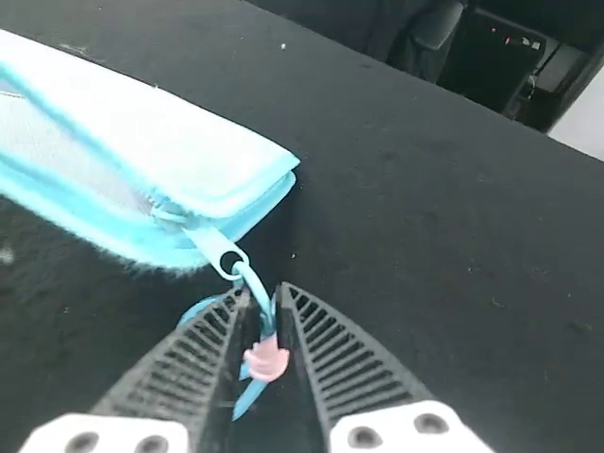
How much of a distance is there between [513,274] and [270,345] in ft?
0.68

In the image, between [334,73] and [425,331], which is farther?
[334,73]

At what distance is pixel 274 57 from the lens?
14.85 inches

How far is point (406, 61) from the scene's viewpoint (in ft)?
2.37

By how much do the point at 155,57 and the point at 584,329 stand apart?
36.3cm

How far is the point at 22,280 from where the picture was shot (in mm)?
218

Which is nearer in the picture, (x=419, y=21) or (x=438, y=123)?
(x=438, y=123)

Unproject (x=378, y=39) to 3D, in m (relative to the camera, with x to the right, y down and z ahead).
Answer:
(0.129, -0.286, 0.669)

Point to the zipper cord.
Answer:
(247,276)

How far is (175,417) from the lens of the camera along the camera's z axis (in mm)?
81

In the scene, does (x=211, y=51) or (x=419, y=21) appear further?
(x=419, y=21)

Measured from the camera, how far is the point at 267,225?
26.7cm

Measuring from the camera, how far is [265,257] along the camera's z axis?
0.25 meters

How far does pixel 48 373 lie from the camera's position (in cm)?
19.5

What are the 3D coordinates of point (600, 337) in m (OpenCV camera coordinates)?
(0.184, 0.070, 0.259)

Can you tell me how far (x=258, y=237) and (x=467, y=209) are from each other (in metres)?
0.15

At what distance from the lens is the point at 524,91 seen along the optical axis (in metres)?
1.07

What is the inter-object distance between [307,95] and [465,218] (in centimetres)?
15.8
